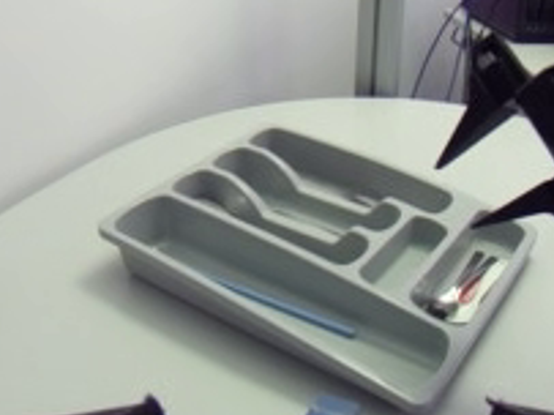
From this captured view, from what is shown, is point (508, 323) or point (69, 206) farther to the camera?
point (69, 206)

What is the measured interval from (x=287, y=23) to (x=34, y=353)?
0.814 metres

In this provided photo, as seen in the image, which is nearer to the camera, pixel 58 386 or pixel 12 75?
pixel 58 386

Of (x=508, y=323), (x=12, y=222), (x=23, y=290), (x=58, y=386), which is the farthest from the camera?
(x=12, y=222)

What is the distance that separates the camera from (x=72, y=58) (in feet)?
2.576

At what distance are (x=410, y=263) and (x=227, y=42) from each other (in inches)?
22.91

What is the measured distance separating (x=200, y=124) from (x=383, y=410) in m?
0.576

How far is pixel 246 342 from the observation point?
53.6cm

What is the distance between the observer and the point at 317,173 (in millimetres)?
758

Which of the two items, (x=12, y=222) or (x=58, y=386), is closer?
(x=58, y=386)

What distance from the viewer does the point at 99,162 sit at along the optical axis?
833 mm

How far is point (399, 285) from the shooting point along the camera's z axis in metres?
0.575

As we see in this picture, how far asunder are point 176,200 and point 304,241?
0.139 m

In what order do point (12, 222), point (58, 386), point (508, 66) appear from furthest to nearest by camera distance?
point (12, 222), point (58, 386), point (508, 66)

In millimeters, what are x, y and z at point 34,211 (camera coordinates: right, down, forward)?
(-304, 1, 734)

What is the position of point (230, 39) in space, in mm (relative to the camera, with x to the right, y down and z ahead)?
(-81, -286, 1028)

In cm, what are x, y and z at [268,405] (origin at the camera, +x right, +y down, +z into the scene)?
(-0.8, 15.7, 47.5)

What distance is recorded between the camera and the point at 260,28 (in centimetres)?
108.0

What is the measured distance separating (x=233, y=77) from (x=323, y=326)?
630 millimetres

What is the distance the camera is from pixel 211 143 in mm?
871

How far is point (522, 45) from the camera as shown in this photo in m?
1.271

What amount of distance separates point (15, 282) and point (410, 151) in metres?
0.533

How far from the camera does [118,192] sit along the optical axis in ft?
2.506
